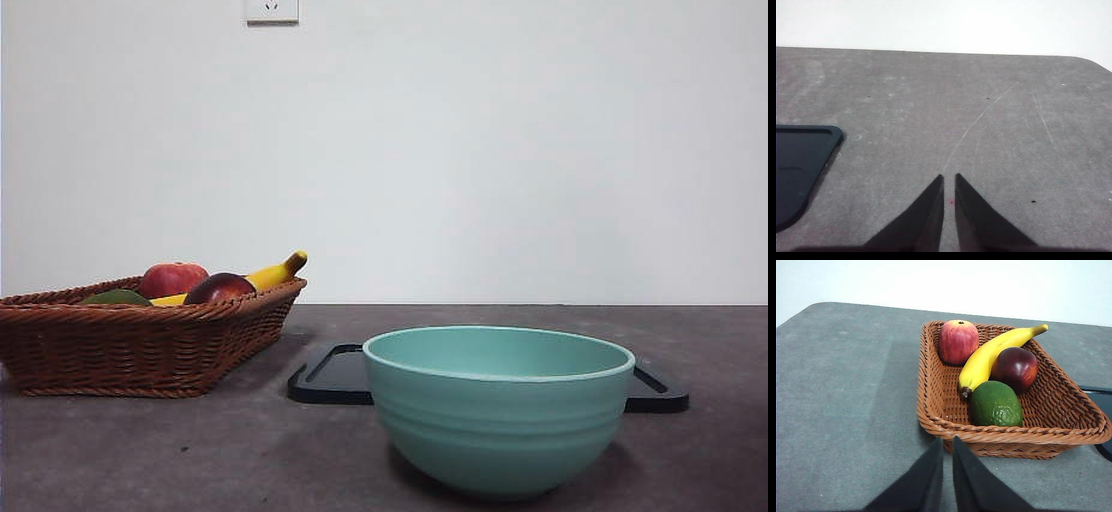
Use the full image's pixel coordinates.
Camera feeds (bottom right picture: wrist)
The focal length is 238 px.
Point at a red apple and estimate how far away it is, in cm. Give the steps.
Position in the image: (958, 341)
Edge pixels: (958, 320), (958, 364)
Size in the image = 364 − 320 = 44 px
Real size ≈ 7.4 cm
Distance = focal length × real size ÷ size in the image = 238 × 7.4 ÷ 44 = 40.0 cm
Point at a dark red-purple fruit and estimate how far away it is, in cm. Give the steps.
Position in the image: (1016, 367)
Edge pixels: (997, 359), (1035, 378)
Size in the image = √((1035 − 997)² + (378 − 359)²) = 42 px
Real size ≈ 5.9 cm
Distance = focal length × real size ÷ size in the image = 238 × 5.9 ÷ 42 = 33.4 cm
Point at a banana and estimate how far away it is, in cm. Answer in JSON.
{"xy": [991, 354], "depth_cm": 37.1}
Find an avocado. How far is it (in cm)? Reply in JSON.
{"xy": [996, 404], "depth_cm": 25.1}
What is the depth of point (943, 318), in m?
0.664
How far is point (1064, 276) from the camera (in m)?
0.681
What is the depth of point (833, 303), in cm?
66.5
